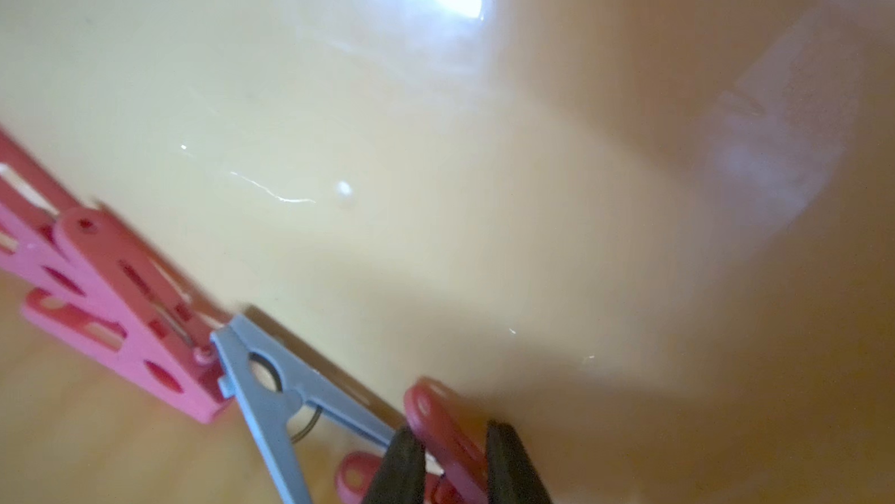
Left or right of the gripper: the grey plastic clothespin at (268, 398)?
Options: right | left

left

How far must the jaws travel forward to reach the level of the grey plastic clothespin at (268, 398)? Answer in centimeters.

0.6 cm.

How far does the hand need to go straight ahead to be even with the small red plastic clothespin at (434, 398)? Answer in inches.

0.2 in.

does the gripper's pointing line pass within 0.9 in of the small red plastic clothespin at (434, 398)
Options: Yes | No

Yes

